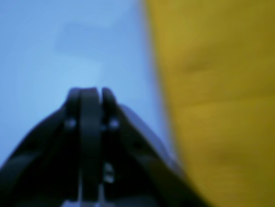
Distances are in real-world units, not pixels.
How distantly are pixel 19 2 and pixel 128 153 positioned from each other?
0.113m

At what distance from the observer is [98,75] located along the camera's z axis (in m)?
0.128

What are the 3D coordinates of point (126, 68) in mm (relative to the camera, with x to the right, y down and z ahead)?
(-6, -16, 127)

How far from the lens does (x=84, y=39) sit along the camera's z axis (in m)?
0.133

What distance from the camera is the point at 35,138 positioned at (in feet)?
0.276

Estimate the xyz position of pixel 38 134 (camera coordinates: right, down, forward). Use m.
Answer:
(-0.033, 0.011, 0.086)

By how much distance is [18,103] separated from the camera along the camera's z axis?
130 mm

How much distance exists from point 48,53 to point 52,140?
6.4 cm

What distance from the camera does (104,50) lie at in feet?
0.427

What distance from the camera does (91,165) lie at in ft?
0.316

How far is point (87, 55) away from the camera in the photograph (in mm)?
131

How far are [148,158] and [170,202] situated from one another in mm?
18

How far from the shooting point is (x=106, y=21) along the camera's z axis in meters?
0.134

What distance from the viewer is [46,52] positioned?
135 mm

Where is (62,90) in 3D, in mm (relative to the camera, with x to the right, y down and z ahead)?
(-37, -6, 128)

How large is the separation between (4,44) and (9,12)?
19 mm
